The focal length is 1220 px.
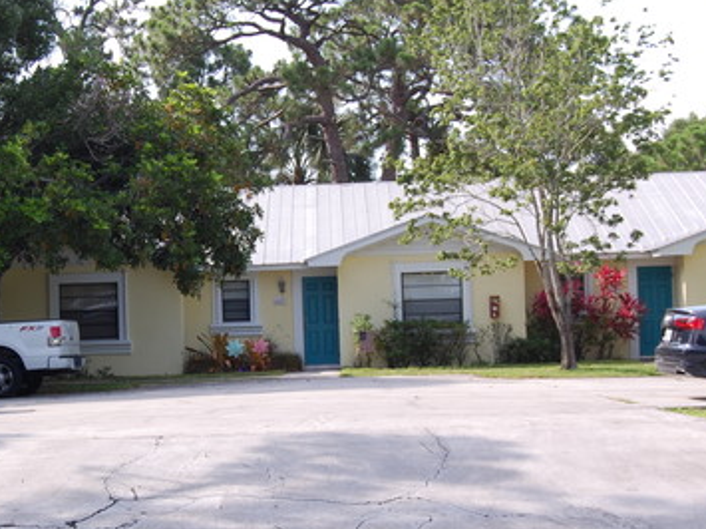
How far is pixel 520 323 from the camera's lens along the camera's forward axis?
28.4 metres

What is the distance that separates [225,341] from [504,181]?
778 centimetres

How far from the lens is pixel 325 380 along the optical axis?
22.8 m

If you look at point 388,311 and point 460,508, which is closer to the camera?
point 460,508

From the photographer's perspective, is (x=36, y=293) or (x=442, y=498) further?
(x=36, y=293)

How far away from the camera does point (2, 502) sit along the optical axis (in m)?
9.12

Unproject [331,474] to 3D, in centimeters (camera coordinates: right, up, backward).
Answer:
(-18, -170, -985)

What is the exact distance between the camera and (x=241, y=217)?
25087mm

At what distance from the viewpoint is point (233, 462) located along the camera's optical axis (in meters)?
10.1

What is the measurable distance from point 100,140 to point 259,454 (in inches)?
618

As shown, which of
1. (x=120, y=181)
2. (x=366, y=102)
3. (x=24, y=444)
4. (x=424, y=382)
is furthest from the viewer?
(x=366, y=102)

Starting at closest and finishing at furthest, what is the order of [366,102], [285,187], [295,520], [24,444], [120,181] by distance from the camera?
[295,520] < [24,444] < [120,181] < [285,187] < [366,102]

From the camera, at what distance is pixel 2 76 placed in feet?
83.4

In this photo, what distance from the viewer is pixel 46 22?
25882mm

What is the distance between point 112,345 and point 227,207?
5299mm

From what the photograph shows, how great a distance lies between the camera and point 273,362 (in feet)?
93.3

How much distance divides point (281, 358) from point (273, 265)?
222 centimetres

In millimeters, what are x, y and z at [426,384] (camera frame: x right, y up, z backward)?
(1217, -2006, -20432)

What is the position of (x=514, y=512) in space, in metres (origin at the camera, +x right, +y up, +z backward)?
(1.17, -1.81, -8.98)

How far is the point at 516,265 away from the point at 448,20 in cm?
581

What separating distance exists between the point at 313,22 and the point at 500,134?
55.5 feet

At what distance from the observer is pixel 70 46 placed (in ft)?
87.0

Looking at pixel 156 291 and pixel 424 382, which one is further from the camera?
pixel 156 291
